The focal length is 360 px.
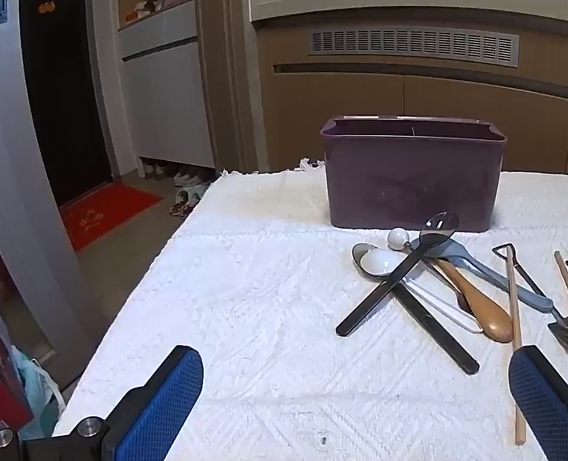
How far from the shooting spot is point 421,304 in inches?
10.67

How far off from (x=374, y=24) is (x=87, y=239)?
1.581 meters

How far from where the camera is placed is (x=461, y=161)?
31.8 cm

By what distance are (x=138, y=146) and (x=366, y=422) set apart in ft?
7.722

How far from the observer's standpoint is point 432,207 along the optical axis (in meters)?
0.353

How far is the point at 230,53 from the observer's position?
1030mm

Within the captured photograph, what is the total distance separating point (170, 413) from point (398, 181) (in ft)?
1.038

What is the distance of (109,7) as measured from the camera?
1759mm

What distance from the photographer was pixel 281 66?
3.559ft

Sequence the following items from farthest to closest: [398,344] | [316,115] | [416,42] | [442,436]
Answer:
1. [316,115]
2. [416,42]
3. [398,344]
4. [442,436]

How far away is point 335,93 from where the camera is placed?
1008 millimetres

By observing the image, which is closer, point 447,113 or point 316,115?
point 447,113

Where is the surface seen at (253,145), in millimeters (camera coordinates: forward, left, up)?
(1222, 111, 289)

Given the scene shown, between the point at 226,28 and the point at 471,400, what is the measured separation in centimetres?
112.5

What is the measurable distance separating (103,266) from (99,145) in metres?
1.142

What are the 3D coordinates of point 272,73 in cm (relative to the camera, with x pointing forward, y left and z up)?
(111.5, 5.5, 51.1)

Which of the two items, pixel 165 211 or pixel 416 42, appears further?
pixel 165 211

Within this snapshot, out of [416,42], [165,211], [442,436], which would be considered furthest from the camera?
[165,211]

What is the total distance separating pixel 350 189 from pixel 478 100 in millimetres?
618

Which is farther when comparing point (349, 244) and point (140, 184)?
point (140, 184)

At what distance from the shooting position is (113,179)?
7.550 ft

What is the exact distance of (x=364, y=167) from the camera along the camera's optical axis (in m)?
0.354

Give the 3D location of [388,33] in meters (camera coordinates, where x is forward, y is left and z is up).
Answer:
(0.820, -0.249, 0.521)
